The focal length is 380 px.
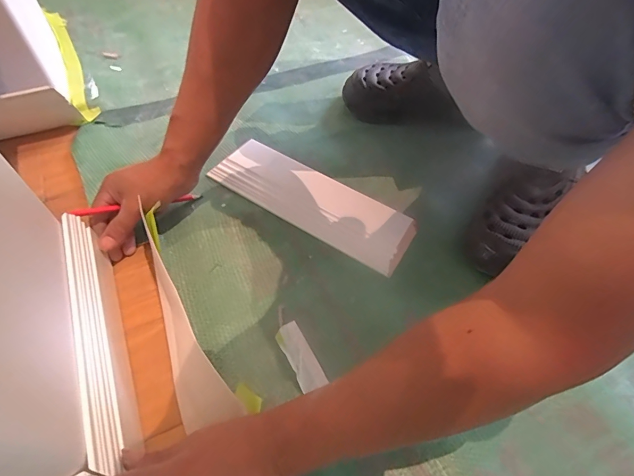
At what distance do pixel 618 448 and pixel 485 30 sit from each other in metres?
0.43

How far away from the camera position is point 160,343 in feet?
1.41

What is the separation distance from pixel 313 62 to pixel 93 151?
0.45 metres

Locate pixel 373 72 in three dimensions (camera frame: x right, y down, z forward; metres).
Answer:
(0.099, -0.289, 0.658)

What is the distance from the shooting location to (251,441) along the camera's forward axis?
1.042 feet

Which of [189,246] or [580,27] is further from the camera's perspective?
[189,246]

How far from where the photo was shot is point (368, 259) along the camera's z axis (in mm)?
498

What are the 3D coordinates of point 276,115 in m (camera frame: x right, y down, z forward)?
(-0.071, -0.216, 0.665)

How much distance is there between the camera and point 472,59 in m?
0.20

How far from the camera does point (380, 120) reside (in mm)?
646

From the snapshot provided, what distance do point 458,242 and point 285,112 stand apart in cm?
38.0

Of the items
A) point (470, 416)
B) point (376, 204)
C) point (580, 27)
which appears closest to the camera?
point (580, 27)

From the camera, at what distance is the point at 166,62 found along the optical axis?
2.421 feet

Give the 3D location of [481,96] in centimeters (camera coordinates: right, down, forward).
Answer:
(9.4, -8.1, 21.5)

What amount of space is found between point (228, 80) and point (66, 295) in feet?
0.91

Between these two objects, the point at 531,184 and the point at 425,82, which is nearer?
the point at 531,184

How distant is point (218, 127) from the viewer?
1.460 feet

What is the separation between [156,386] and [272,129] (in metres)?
0.43

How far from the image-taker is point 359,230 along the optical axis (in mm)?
519

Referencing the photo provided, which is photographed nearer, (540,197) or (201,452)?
(201,452)

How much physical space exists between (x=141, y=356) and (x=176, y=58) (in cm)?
59.1

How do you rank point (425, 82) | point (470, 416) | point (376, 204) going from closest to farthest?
point (470, 416) → point (376, 204) → point (425, 82)

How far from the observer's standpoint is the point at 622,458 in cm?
37.4
